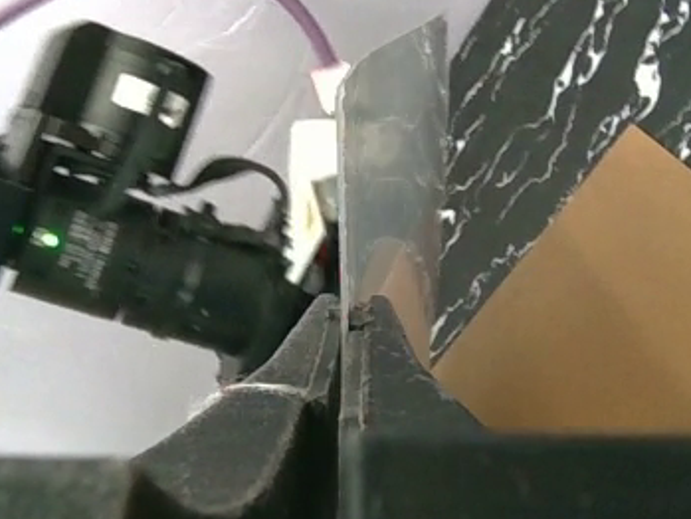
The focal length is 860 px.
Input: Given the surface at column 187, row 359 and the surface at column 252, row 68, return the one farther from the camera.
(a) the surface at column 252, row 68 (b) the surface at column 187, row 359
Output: (b) the surface at column 187, row 359
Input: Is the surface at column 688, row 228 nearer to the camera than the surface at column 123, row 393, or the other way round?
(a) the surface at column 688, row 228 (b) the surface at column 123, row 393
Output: (a) the surface at column 688, row 228
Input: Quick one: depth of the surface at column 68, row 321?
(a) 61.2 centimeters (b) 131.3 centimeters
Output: (a) 61.2 centimeters
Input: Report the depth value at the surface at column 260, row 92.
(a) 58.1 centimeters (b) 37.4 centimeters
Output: (a) 58.1 centimeters
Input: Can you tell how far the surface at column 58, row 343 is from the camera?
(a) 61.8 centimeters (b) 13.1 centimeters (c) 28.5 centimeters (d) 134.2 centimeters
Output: (a) 61.8 centimeters
